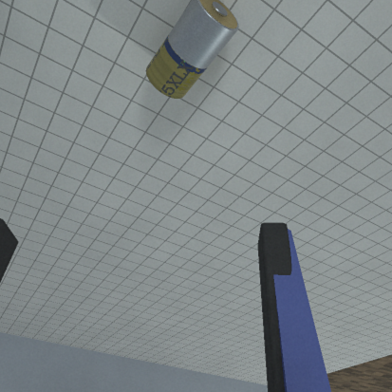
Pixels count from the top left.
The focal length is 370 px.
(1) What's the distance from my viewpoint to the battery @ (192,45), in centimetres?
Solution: 17.8 centimetres
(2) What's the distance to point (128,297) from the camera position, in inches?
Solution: 18.3 inches
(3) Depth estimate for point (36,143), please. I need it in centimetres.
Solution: 27.0 centimetres
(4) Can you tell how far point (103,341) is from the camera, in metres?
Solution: 0.593 metres
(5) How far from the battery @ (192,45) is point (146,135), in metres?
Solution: 0.093 metres
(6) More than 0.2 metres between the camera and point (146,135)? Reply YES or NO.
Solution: YES
